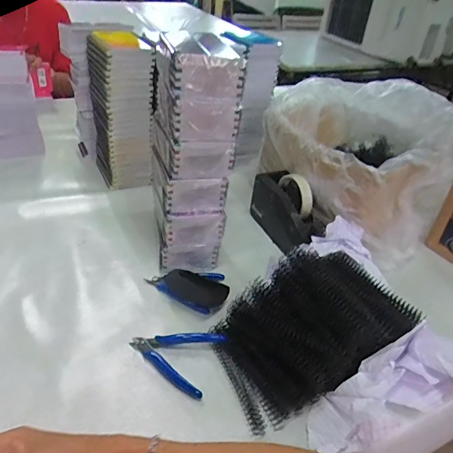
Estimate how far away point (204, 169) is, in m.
0.561
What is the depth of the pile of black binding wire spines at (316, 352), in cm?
56.5
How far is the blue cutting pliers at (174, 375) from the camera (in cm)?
54.3
